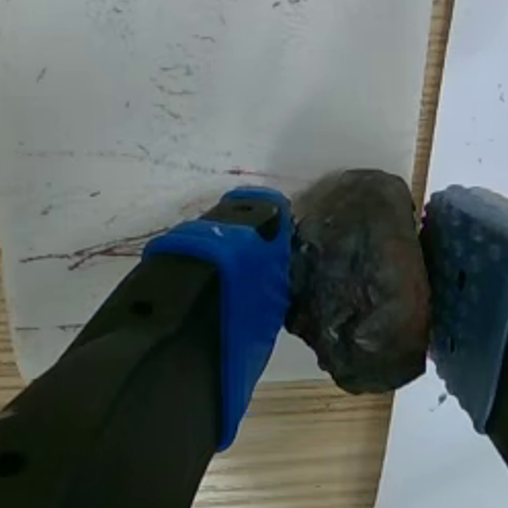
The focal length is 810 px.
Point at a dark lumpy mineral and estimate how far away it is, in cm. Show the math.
Position in the image: (359, 298)
Opposite edges: (354, 392), (365, 171)
Span in the image = √((365 − 354)² + (392 − 171)²) = 221 px
True span ≈ 3.6 cm
Depth = focal length × true span ÷ span in the image = 810 × 3.6 ÷ 221 = 13.2 cm
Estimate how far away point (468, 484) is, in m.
0.164
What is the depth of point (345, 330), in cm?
12.8
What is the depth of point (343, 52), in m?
0.107
